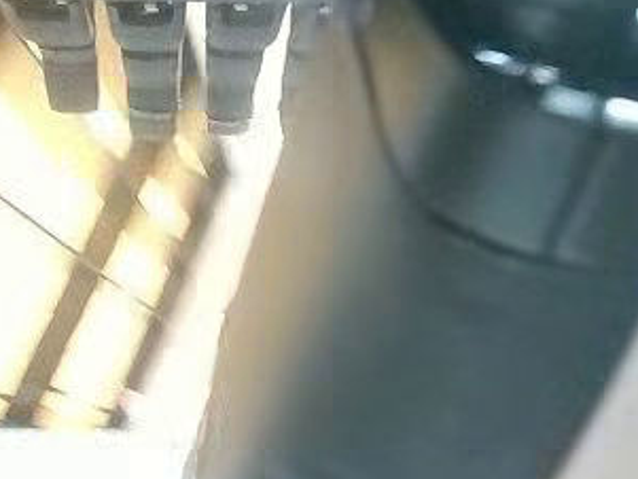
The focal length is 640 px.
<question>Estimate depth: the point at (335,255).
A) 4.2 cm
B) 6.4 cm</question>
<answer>B</answer>
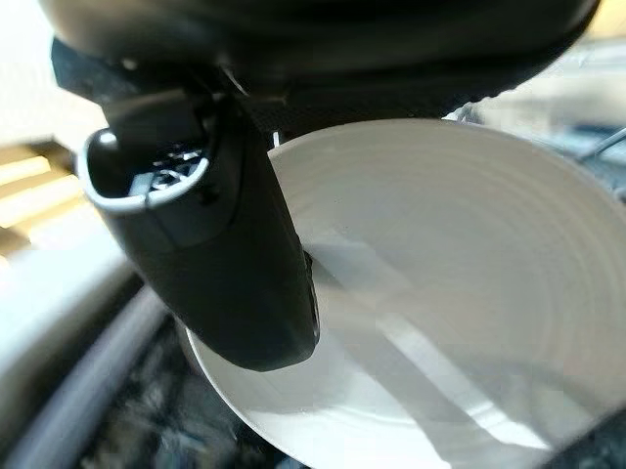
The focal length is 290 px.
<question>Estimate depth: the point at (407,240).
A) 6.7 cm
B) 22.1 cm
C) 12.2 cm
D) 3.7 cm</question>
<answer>C</answer>
